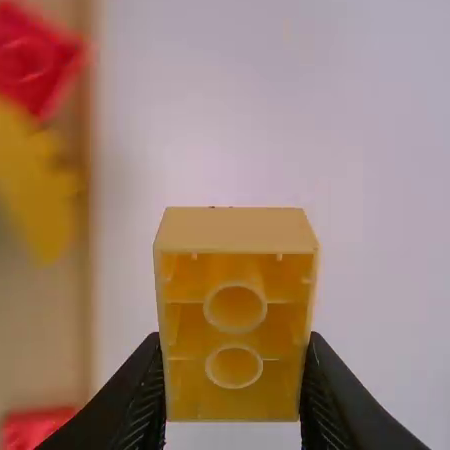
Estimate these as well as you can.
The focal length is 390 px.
> Along its longest axis, how long is the yellow block? Use a full sentence.
The span of the yellow block along its longest direction is 5.0cm.
> how wide is the yellow block, more than 1cm?
yep
